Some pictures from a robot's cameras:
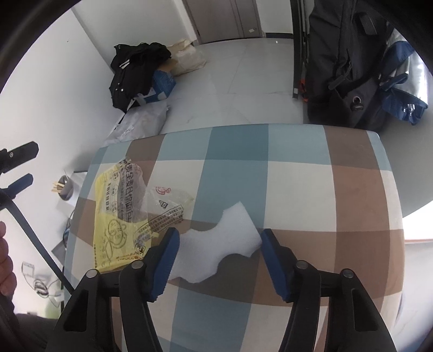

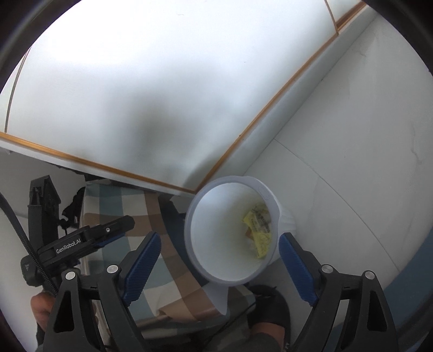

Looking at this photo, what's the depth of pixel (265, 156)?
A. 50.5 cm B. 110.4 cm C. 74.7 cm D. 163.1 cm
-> A. 50.5 cm
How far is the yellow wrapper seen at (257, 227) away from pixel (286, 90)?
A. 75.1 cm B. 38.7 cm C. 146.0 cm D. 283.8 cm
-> B. 38.7 cm
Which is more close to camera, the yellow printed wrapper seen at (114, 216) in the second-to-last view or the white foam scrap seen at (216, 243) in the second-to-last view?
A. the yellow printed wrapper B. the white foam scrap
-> B. the white foam scrap
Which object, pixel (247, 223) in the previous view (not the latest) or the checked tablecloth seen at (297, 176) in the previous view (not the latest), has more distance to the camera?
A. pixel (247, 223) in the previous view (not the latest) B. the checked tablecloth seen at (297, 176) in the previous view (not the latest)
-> B. the checked tablecloth seen at (297, 176) in the previous view (not the latest)
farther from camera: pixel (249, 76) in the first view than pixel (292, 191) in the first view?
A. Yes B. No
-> A. Yes
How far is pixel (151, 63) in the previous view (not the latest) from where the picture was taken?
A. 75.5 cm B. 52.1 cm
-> A. 75.5 cm
